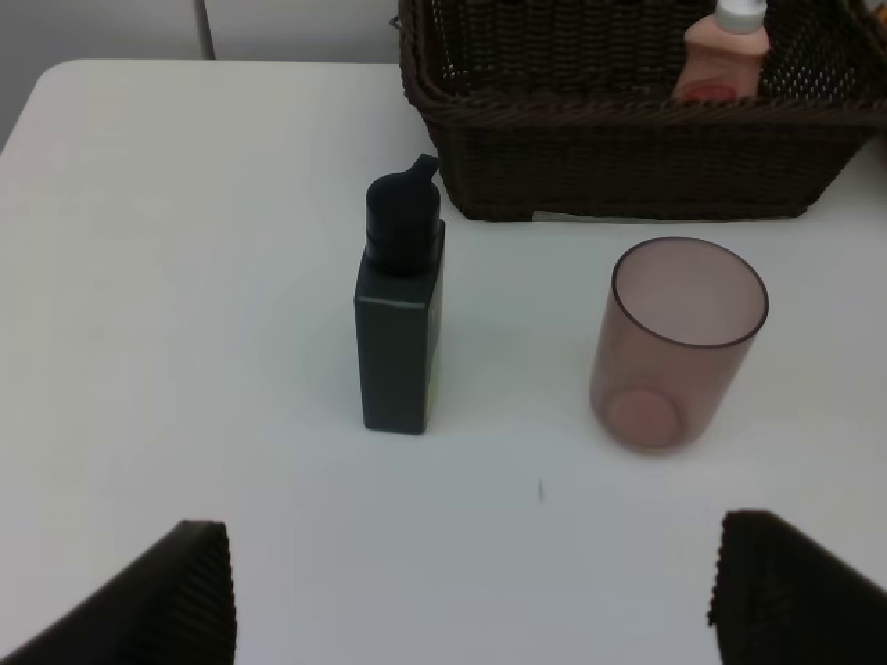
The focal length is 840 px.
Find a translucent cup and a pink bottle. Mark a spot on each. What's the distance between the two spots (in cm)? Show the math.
Translucent cup: at (688, 305), depth ≈ 41.1 cm
Pink bottle: at (728, 45), depth ≈ 49.9 cm
Gap in the image plane ≈ 16.2 cm
Depth gap = 49.9 - 41.1 = 8.8 cm
Straight-line distance = √(gap in the image plane² + depth gap²) = √(16.2² + 8.8²) = 18.4 cm
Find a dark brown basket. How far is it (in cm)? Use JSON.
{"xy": [531, 61], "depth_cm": 63.5}
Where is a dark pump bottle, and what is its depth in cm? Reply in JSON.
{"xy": [398, 294], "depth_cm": 36.6}
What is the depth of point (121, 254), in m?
0.523
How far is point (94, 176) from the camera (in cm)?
57.0
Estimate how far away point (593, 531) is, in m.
0.408
